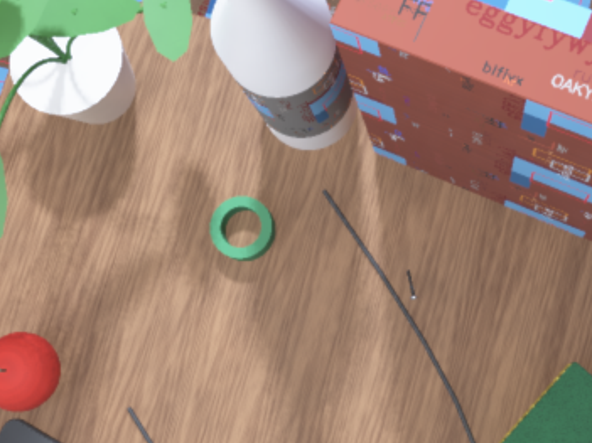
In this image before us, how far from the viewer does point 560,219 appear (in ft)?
2.531

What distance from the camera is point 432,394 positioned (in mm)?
798

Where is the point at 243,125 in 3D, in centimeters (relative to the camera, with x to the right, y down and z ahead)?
(-4.2, -7.7, 85.4)

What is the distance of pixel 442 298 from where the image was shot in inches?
31.81

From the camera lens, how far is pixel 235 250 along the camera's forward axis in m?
0.819

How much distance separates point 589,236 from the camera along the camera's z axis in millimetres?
785

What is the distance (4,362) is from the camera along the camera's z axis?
79.4cm

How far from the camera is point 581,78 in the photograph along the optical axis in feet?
1.716

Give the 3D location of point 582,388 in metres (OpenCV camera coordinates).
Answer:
(0.198, 0.115, 0.744)

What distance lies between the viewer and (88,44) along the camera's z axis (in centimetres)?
80.1

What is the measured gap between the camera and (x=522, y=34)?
531 mm

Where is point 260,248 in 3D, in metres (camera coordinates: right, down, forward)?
(-0.027, 0.020, 0.816)
